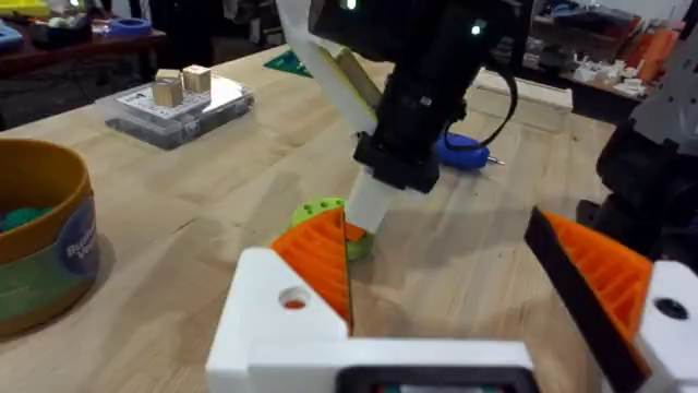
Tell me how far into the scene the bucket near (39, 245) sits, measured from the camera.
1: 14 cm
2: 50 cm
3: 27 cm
3
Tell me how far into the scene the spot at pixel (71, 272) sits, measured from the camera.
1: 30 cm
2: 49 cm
1
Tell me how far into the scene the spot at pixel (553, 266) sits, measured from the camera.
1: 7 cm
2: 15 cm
2
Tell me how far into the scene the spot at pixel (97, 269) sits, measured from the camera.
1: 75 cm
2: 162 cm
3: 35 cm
3
